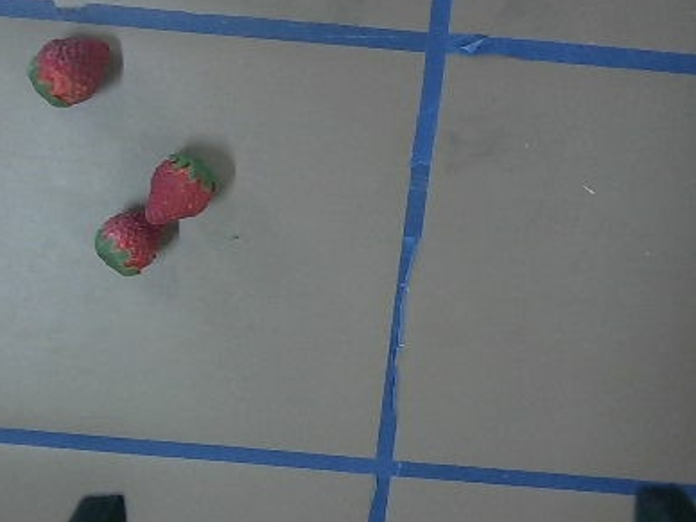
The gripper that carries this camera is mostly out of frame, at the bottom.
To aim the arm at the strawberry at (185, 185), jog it 76 mm to the left and 45 mm up.
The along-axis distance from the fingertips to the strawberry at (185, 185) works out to 248 mm.
